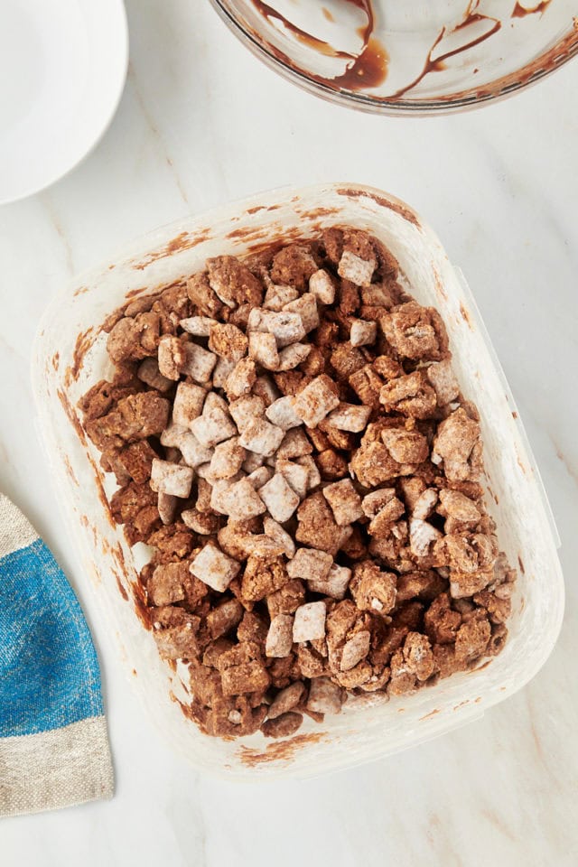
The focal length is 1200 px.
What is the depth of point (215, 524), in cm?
55.1
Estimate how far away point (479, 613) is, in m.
0.536
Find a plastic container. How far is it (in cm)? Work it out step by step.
Pixel: (118, 564)
Opposite edges: (163, 229), (434, 735)
Apparent size = sqrt((434 - 163)^2 + (735 - 229)^2) = 574 px
True size: about 26.6 cm
Distance from the camera = focal length * true size / apparent size = 1200 * 26.6 / 574 = 55.6 cm
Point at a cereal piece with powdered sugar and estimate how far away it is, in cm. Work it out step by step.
Pixel: (458, 446)
Opposite edges: (456, 409), (460, 480)
Apparent size = sqrt((460 - 456)^2 + (480 - 409)^2) = 71 px
True size: about 3.1 cm
Distance from the camera = focal length * true size / apparent size = 1200 * 3.1 / 71 = 52.4 cm
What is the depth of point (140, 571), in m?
0.570
